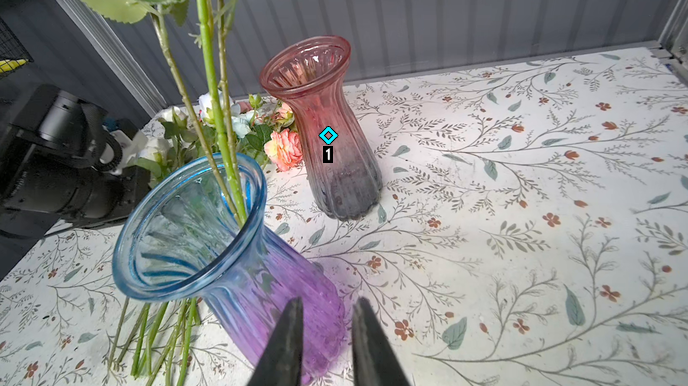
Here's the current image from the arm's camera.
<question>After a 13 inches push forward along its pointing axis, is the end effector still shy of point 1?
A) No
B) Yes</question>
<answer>A) No</answer>
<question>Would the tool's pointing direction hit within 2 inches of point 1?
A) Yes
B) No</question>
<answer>A) Yes</answer>
